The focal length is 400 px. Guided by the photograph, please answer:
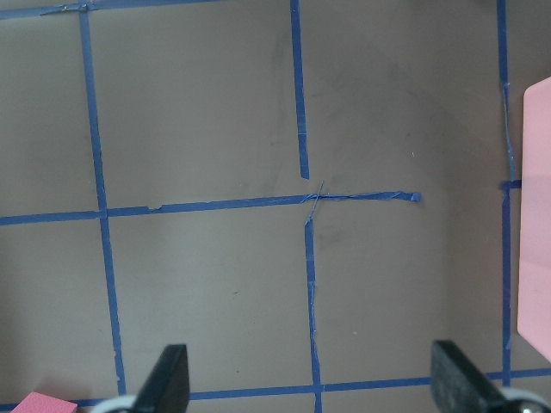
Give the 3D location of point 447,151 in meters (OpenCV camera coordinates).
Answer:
(0.198, -0.065, 0.463)

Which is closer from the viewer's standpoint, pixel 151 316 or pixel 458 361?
pixel 458 361

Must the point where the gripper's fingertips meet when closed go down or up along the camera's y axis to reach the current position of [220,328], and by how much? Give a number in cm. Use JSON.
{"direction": "down", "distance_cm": 8.9}

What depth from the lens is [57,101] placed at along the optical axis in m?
0.46

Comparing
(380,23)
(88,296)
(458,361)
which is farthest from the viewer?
(88,296)

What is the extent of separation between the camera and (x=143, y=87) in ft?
1.50

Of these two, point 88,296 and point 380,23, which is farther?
point 88,296

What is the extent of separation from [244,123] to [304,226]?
139mm

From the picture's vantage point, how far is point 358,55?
45.3cm

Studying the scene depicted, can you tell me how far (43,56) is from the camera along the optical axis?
45.5 centimetres

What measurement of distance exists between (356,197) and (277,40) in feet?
0.66

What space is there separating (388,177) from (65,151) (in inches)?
14.88

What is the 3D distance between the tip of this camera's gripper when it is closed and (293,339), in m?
0.34

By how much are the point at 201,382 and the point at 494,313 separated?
0.37 m

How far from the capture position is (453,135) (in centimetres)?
46.1

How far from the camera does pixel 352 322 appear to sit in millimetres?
485

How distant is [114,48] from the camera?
45.3 cm

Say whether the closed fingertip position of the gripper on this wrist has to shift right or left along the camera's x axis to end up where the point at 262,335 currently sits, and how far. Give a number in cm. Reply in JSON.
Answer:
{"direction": "left", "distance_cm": 3.0}

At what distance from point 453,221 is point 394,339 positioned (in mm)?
159

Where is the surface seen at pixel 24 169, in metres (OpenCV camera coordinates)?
(-0.296, -0.046, 0.468)

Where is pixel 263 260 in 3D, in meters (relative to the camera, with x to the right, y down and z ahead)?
(-0.015, 0.063, 0.478)

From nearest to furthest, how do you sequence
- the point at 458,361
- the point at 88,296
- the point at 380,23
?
the point at 458,361
the point at 380,23
the point at 88,296

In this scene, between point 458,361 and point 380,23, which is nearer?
point 458,361

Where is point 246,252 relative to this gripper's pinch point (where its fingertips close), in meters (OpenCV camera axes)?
(-0.048, -0.005, 0.317)

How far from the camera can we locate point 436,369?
5.56 inches

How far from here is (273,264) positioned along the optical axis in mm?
478

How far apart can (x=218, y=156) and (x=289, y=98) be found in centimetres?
10.6
